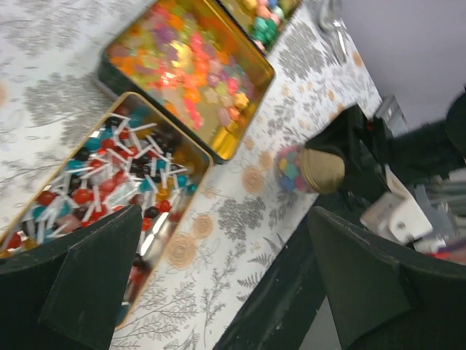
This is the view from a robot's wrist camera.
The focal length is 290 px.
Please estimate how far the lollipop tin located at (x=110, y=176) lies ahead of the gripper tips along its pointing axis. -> 10.3 centimeters
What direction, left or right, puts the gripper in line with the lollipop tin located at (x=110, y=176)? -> left
